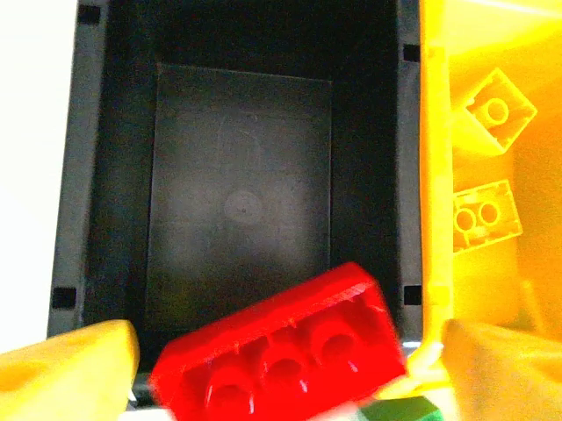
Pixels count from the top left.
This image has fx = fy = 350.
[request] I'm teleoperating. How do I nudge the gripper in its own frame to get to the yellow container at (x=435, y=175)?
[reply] 0.053 m to the right, 0.030 m up, 0.048 m forward
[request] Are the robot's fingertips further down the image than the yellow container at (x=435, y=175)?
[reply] yes
